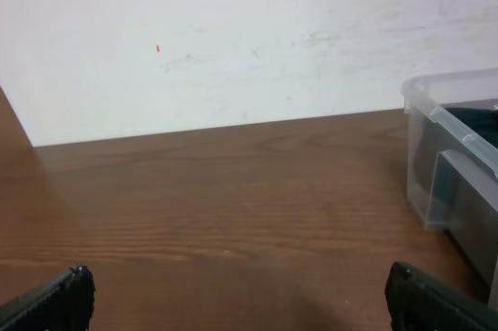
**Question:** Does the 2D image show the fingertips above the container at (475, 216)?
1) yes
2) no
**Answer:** 2) no

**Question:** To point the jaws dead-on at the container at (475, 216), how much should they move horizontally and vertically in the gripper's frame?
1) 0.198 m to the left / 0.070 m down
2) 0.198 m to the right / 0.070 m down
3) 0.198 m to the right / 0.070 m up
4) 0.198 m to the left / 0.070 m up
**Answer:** 2) 0.198 m to the right / 0.070 m down

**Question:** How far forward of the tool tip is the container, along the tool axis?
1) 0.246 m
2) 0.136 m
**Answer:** 2) 0.136 m

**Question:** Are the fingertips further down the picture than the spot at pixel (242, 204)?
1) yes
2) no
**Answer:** 1) yes

